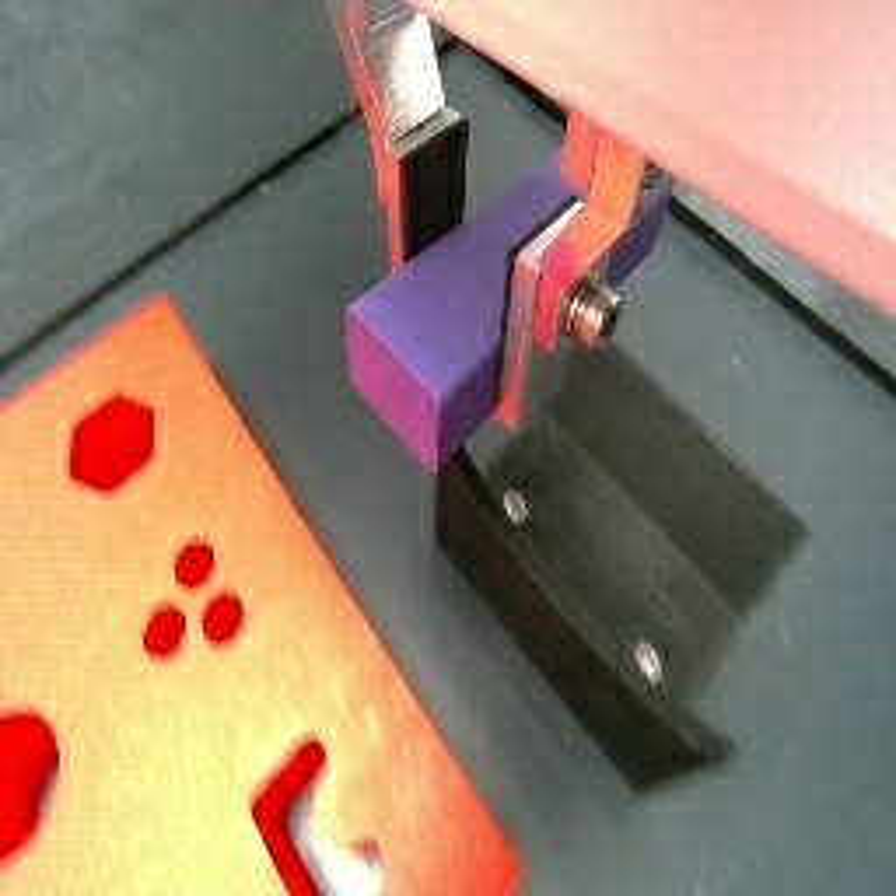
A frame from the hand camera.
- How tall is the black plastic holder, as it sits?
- Its top is 6.7 centimetres up.
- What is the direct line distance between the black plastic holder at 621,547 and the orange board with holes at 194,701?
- About 18.4 centimetres, straight-line.
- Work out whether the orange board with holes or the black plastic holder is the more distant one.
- The black plastic holder is farther.
